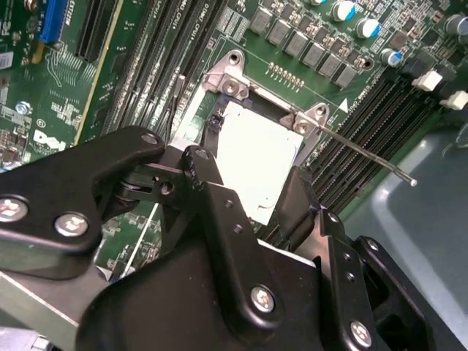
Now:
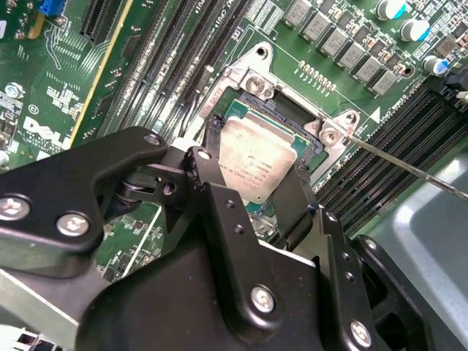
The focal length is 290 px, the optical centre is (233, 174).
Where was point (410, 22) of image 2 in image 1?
[363, 21]
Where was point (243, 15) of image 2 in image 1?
[214, 27]
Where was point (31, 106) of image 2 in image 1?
[38, 120]
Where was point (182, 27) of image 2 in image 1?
[162, 42]
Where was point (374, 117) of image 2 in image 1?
[342, 107]
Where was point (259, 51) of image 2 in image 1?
[232, 57]
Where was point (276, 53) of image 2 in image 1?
[247, 57]
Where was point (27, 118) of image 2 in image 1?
[36, 131]
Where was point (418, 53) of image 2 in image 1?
[375, 47]
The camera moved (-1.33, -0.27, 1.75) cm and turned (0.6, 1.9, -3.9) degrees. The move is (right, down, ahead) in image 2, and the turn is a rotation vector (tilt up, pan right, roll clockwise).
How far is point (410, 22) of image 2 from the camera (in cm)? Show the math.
In image 1: (363, 21)
Lens distortion: small
With the camera's turn undone = (363, 21) rotated by (-0.6, -1.9, 3.9) degrees = (361, 36)
Disparity in x = 361 - 410 = -49 px
Pixels from centre = 361 - 233 = 128 px
Depth = (focal length * move right - pixels from centre * move ahead) / disparity = (290 * (-1.33) - 128 * 1.75) / (-49) = (-385.7 - 224) / (-49) = -609.7 / (-49) = 12.4 cm
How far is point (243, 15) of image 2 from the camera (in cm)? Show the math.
In image 1: (214, 27)
Lens distortion: small
With the camera's turn undone = (214, 27) rotated by (-0.6, -1.9, 3.9) degrees = (214, 29)
Disparity in x = 214 - 243 = -29 px
Pixels from centre = 214 - 233 = -19 px
Depth = (focal length * move right - pixels from centre * move ahead) / disparity = (290 * (-1.33) - (-19) * 1.75) / (-29) = (-385.7 - (-33.25)) / (-29) = -352.45 / (-29) = 12.2 cm
